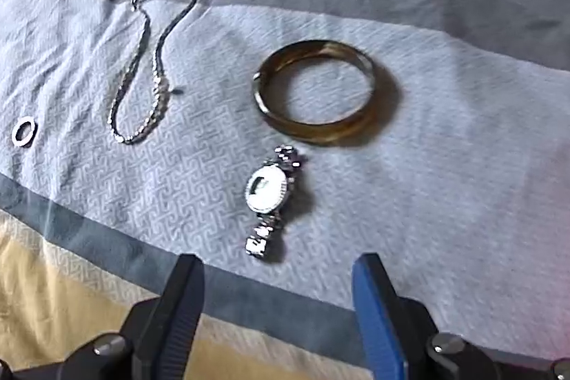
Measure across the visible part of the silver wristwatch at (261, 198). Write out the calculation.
Physical size ≈ 2.1 cm
Opposite edges: (245, 193), (285, 205)
Size in the image = √((285 - 245)² + (205 - 193)²) = 42 px
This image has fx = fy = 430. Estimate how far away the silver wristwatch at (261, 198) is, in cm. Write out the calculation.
Depth = focal length × physical size / size in the image = 430 × 2.1 / 42 = 21.5 cm
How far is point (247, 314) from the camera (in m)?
0.181
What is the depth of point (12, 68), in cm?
30.9
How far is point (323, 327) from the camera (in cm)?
17.4
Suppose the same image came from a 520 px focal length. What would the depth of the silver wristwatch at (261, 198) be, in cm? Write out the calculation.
Depth = focal length × physical size / size in the image = 520 × 2.1 / 42 = 26.0 cm
